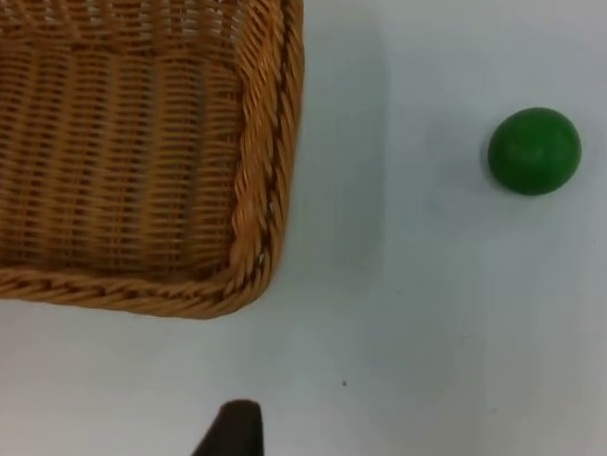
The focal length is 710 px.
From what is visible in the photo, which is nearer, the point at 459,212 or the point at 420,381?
the point at 420,381

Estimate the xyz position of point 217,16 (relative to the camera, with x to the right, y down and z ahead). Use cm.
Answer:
(-4.5, -11.1, 38.3)

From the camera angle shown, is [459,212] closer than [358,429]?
No

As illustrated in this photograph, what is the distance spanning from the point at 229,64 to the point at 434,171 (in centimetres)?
12.6

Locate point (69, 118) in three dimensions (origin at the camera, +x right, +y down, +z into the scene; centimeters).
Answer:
(-12.6, -5.9, 38.7)

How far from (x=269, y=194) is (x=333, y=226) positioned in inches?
2.74

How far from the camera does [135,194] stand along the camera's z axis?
369 millimetres

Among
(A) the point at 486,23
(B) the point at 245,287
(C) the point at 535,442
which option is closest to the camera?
(B) the point at 245,287

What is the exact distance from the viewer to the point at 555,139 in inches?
13.62

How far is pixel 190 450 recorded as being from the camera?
1.112 feet

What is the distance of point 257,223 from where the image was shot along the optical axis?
1.022 ft

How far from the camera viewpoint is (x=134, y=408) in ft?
1.137

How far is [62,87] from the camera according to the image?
39.4 cm

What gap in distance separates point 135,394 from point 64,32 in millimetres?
201

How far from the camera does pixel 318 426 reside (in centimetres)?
34.1

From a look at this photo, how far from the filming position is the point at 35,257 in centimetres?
36.1

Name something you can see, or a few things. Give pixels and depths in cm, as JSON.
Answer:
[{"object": "green ball", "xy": [536, 151], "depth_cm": 34.6}]

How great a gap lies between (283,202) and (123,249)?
96 mm
